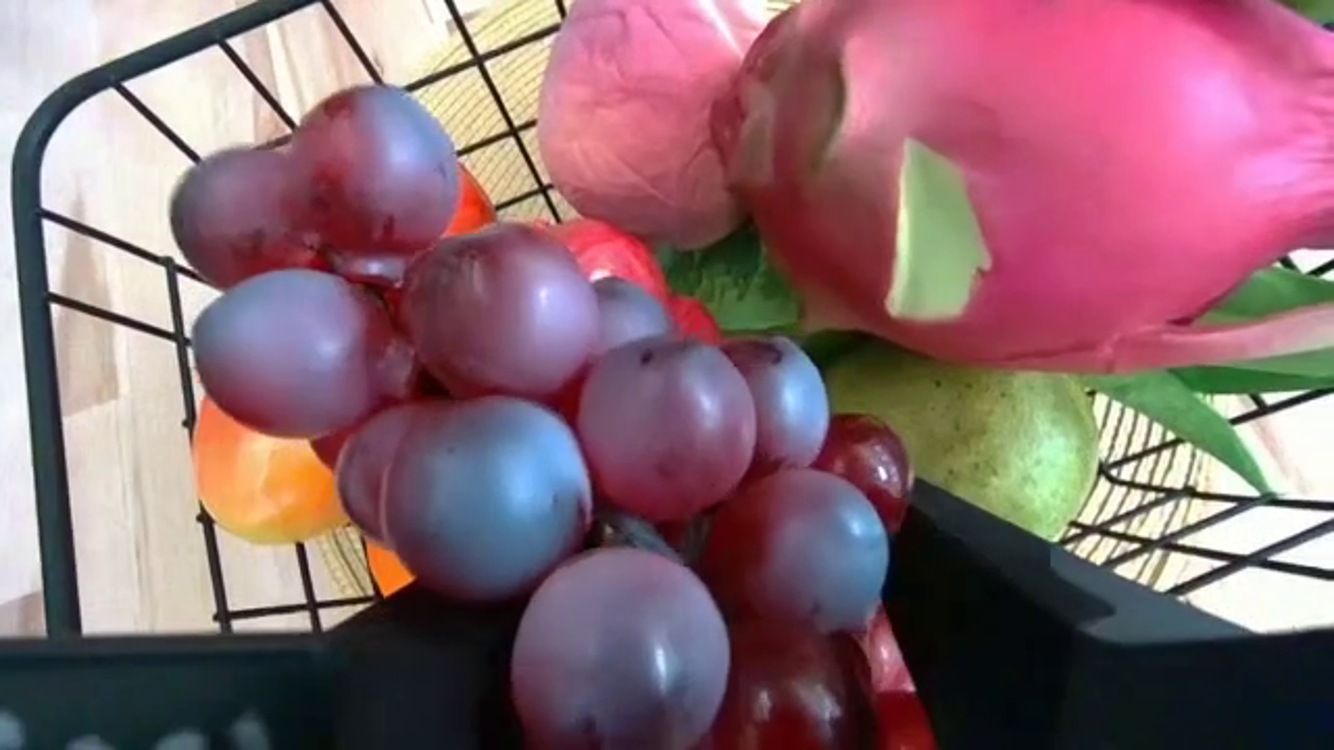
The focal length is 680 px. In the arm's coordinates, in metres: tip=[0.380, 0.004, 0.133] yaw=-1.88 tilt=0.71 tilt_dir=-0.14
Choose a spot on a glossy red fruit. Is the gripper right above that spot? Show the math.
Glossy red fruit: pixel (863, 455)
Going straight down, the gripper lands at: (746, 489)
Gap right in the picture ≈ 0.016 m
Gap up in the picture ≈ 0.001 m
Picture right, in the arm's axes = (cos(yaw), sin(yaw)) = (cos(-1.88), sin(-1.88)) = (-0.304, -0.953)
Picture up, in the arm's axes = (-sin(yaw), cos(yaw)) = (0.953, -0.304)
Move = gap right * picture right + gap up * picture up = 0.016 * (-0.304, -0.953) + 0.001 * (0.953, -0.304) = (-0.004, -0.016) m
New position = tip + move = (0.380, 0.004) + (-0.004, -0.016) = (0.376, -0.012) m
Length of the move = sqrt((-0.004)^2 + (-0.016)^2) = 0.016 m
Lined up (within 0.02 m)? 0.016 < 0.02, so yes
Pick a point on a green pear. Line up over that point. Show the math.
Green pear: pixel (993, 426)
Going straight down, the gripper lands at: (746, 489)
Gap right in the picture ≈ 0.058 m
Gap up in the picture ≈ 0.025 m
Picture right, in the arm's axes = (cos(yaw), sin(yaw)) = (cos(-1.88), sin(-1.88)) = (-0.304, -0.953)
Picture up, in the arm's axes = (-sin(yaw), cos(yaw)) = (0.953, -0.304)
Move = gap right * picture right + gap up * picture up = 0.058 * (-0.304, -0.953) + 0.025 * (0.953, -0.304) = (0.006, -0.063) m
New position = tip + move = (0.380, 0.004) + (0.006, -0.063) = (0.386, -0.059) m
Length of the move = sqrt(0.006^2 + (-0.063)^2) = 0.063 m
Already lined up (within 0.02 m)? 0.063 >= 0.02, so no
